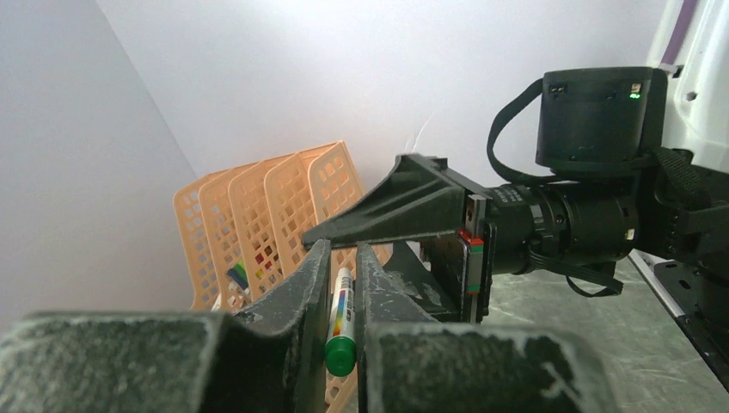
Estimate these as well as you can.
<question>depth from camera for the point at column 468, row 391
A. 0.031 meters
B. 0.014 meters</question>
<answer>A. 0.031 meters</answer>
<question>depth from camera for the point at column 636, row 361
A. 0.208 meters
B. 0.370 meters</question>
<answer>B. 0.370 meters</answer>
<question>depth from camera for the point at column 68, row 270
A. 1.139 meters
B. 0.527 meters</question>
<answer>B. 0.527 meters</answer>
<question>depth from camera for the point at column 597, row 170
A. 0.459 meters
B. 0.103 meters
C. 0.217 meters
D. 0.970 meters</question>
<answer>C. 0.217 meters</answer>
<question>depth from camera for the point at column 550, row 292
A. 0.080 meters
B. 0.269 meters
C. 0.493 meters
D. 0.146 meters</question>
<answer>C. 0.493 meters</answer>
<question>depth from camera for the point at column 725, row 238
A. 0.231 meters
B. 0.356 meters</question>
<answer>A. 0.231 meters</answer>
